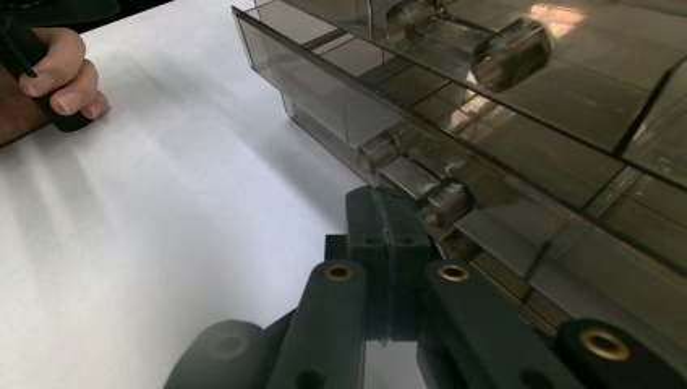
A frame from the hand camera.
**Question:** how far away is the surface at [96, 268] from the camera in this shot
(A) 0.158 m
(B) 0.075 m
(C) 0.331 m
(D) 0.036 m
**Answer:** (A) 0.158 m

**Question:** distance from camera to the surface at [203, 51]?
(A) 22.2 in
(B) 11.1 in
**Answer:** (B) 11.1 in

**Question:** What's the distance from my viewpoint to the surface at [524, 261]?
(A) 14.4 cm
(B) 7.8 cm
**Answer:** (B) 7.8 cm

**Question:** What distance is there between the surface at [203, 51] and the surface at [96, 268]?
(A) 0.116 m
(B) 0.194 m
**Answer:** (B) 0.194 m

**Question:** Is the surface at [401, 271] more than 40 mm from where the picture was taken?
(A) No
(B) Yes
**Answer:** (B) Yes

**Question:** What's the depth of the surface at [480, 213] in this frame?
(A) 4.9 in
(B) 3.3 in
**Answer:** (B) 3.3 in

